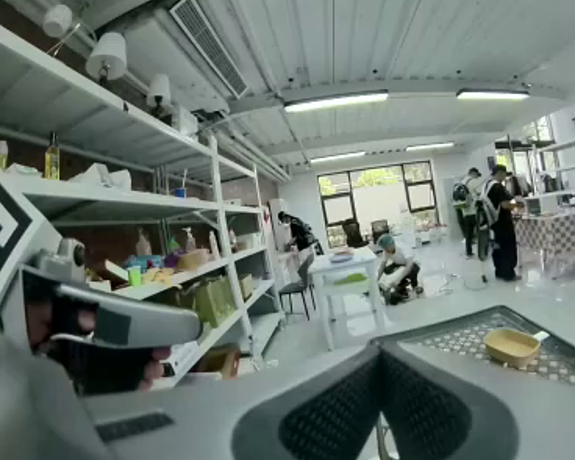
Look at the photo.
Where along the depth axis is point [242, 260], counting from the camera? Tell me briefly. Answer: Around 10 feet.
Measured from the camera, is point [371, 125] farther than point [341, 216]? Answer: nope
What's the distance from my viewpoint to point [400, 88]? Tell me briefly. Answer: Estimated at 8 feet.
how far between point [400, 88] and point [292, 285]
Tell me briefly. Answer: Roughly 10 feet.
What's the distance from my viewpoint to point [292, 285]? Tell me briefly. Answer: Somewhere near 10 feet.
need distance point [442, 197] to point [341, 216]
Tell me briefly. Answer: roughly 8 feet
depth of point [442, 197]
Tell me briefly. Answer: Somewhere near 14 feet.
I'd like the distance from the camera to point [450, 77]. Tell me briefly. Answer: Around 8 feet.
